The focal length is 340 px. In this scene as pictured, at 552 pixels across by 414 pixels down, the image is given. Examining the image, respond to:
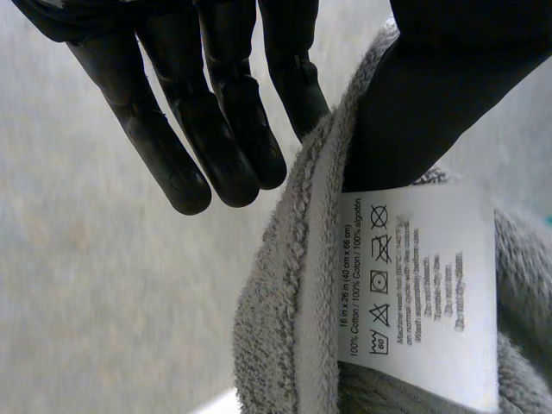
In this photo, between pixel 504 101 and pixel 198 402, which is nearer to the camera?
pixel 198 402

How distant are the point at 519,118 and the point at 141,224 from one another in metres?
1.085

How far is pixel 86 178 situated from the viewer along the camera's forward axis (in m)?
0.603

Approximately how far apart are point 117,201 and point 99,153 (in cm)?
9.3

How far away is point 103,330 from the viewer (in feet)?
1.993

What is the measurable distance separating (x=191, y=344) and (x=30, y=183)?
16.17 inches

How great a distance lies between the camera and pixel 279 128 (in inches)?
29.24

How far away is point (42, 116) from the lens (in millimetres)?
584

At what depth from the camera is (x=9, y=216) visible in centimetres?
56.3

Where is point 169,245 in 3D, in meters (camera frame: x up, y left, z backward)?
(-0.068, 0.205, -0.648)

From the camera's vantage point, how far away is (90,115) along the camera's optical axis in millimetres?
606

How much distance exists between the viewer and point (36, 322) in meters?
0.572

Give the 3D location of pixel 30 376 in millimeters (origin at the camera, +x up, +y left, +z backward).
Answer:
(-282, 417, -568)

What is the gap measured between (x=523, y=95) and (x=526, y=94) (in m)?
0.012

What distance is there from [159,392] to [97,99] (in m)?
0.557

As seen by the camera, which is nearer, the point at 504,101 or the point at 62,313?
the point at 62,313

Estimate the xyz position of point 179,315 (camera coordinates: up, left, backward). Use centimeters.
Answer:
(-20.4, 18.8, -65.4)

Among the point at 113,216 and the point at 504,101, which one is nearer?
the point at 113,216

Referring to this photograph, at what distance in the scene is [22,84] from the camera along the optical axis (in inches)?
22.68

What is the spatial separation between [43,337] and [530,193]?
4.213 feet

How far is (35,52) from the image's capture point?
0.581 m
